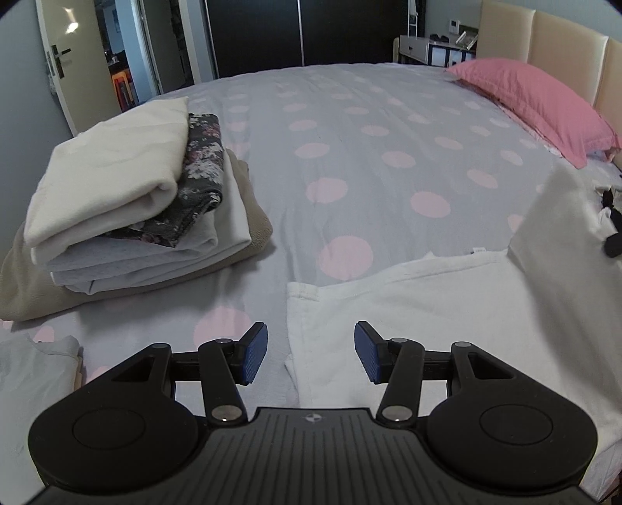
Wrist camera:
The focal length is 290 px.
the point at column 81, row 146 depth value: 28.7 cm
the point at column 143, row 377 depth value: 8.0 cm
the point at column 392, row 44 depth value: 184.2 cm
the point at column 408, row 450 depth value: 4.9 cm
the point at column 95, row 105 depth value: 148.0 cm
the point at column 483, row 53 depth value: 119.0 cm
